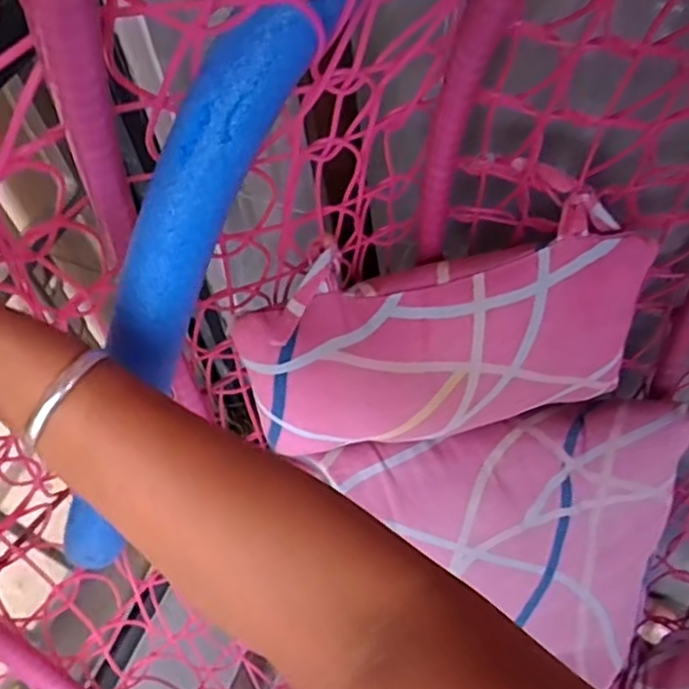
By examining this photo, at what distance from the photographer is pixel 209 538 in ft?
0.911

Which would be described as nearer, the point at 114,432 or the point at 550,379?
the point at 114,432

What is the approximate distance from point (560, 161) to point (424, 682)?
1.513 ft

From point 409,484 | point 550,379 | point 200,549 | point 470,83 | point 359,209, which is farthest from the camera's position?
point 409,484

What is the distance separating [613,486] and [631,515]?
41 mm

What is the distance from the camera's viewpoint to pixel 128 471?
28.0cm

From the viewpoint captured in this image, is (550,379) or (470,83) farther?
(550,379)

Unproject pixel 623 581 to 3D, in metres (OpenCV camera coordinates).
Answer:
(0.280, 0.238, 0.668)

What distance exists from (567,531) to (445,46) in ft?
1.589

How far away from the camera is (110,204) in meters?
0.344

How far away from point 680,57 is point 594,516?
0.441 metres

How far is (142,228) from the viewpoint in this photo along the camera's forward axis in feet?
1.034

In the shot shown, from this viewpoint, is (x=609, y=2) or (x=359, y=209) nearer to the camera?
(x=609, y=2)

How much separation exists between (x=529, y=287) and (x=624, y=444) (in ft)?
0.695

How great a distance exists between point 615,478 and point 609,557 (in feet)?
0.292

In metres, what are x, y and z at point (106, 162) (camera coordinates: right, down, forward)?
(-0.104, -0.080, 0.305)

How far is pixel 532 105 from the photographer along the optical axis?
40.2cm

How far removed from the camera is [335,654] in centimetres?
26.6

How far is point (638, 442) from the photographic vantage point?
2.037 ft

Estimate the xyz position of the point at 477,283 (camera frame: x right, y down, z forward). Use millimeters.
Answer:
(101, -46, 515)

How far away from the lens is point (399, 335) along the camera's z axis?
1.717 ft

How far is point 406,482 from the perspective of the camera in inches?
25.32

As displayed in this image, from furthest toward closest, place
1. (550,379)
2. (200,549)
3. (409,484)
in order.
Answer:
1. (409,484)
2. (550,379)
3. (200,549)
